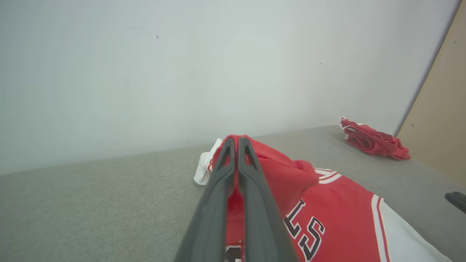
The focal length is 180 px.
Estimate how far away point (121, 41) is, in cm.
41.4
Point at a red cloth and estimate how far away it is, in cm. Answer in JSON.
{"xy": [376, 143], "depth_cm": 43.6}
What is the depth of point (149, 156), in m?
0.395
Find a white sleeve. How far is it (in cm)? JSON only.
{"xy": [408, 247], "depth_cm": 22.7}
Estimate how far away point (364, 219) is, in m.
0.260
